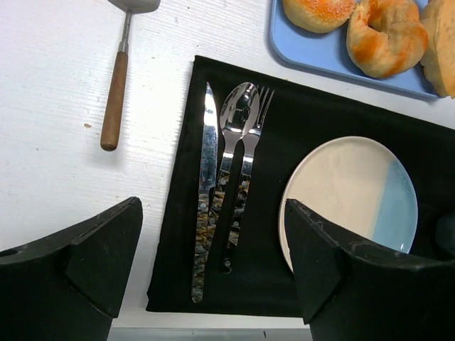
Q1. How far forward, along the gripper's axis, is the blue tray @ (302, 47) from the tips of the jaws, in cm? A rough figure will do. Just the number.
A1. 27

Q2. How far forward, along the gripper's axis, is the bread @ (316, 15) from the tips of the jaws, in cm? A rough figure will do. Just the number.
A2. 27

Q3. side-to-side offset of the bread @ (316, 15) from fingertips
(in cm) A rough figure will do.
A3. right by 11

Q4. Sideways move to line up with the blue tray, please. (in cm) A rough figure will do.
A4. right by 11

